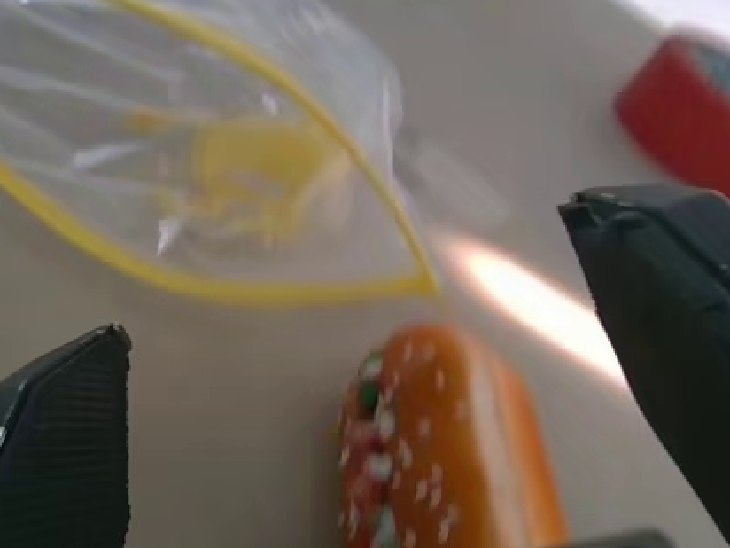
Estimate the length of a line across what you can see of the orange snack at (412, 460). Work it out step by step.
True span ≈ 5.0 cm
Endpoints: (339, 465), (546, 451)
Apparent span = sqrt((546 - 339)^2 + (465 - 451)^2) = 207 px
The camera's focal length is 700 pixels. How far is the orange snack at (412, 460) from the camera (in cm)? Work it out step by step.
Depth = focal length * true span / apparent span = 700 * 5.0 / 207 = 16.9 cm
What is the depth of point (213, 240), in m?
0.212
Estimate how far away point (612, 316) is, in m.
0.086
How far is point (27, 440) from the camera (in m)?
0.076
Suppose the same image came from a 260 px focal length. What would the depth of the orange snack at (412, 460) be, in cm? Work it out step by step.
Depth = focal length * true span / apparent span = 260 * 5.0 / 207 = 6.3 cm
